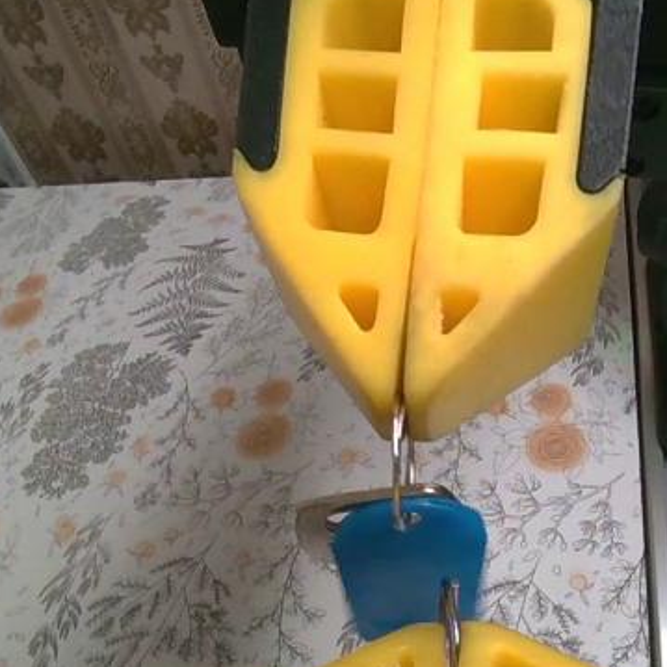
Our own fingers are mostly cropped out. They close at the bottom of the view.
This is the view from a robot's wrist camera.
The straight-line distance between the gripper tips and the small blue-headed metal key is 15 mm.
